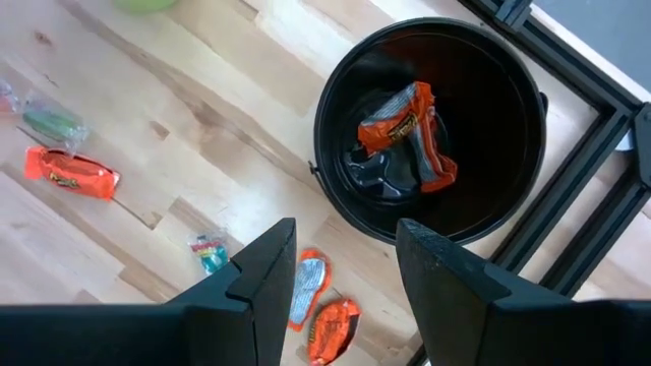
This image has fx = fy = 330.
<question>Which one's further back, the spot at (434, 291) or the spot at (198, 268)? Answer in a sentence.</question>
<answer>Given the spot at (434, 291) and the spot at (198, 268), the farther one from the lens is the spot at (198, 268).</answer>
<question>From the camera, how far is the spot at (110, 19)? (Unit: centimetres) Answer in a sentence.</question>
<answer>In this image, the depth of the spot at (110, 19) is roughly 31.8 cm.</answer>
<question>quick check: the spot at (509, 63) or the spot at (314, 316) closer to cam? Answer in a sentence.</question>
<answer>In the comparison between the spot at (509, 63) and the spot at (314, 316), the closer to the camera is the spot at (509, 63).</answer>
<question>Tell which is farther away: the spot at (140, 87) or the spot at (424, 45). Answer in a sentence.</question>
<answer>Looking at the spot at (140, 87) and the spot at (424, 45), the one further back is the spot at (140, 87).</answer>
